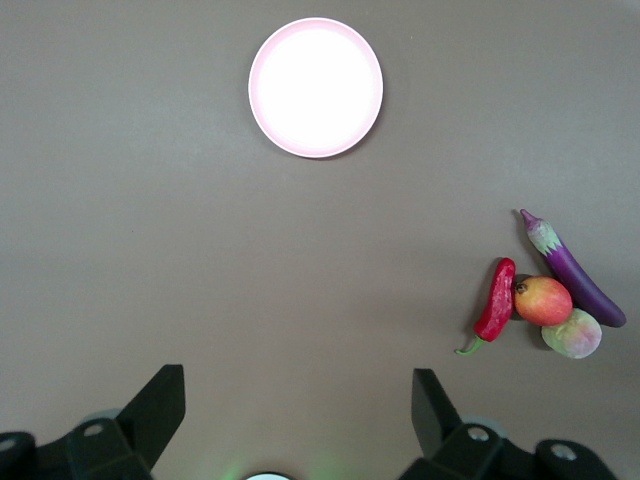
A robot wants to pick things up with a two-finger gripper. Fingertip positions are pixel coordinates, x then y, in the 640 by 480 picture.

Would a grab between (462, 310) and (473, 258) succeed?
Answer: No

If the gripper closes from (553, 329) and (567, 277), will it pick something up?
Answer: No

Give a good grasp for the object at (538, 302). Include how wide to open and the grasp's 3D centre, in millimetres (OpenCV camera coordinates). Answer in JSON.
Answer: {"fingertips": [[526, 325], [542, 270]], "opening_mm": 90, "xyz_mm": [328, 84, 597]}

